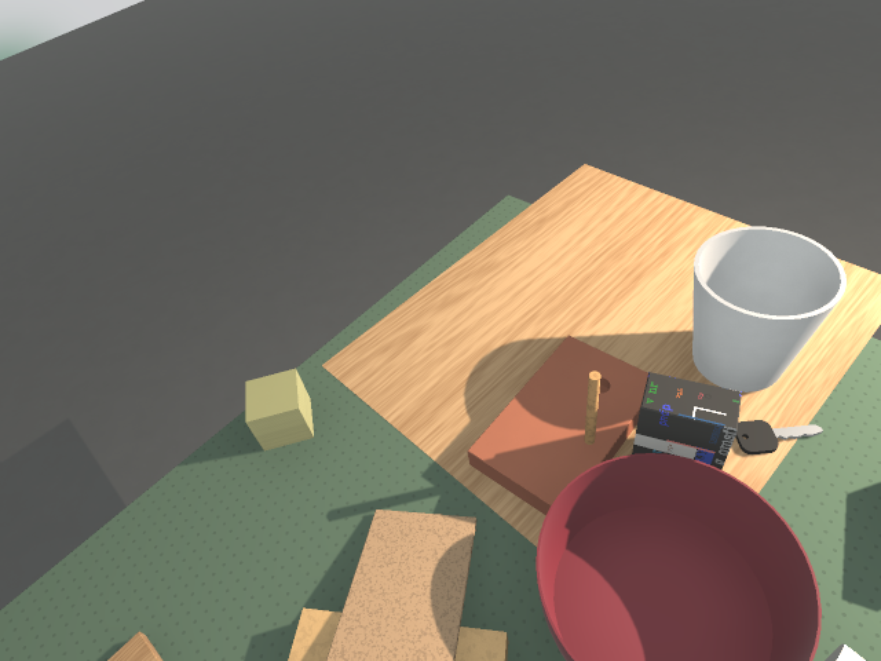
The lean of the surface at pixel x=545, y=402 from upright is 90°.
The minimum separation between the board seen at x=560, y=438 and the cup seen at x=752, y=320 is 3 cm.
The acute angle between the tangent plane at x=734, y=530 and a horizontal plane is 74°.
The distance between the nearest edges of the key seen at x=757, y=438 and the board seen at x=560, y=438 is 5 cm.
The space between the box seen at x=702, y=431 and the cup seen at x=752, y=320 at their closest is 5 cm.
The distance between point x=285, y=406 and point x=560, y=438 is 19 cm.
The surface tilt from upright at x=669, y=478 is 7°.
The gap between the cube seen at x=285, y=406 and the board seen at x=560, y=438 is 12 cm.
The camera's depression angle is 47°.
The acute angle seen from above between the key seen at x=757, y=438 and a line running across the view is 2°.
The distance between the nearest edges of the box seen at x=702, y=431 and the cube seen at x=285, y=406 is 22 cm.
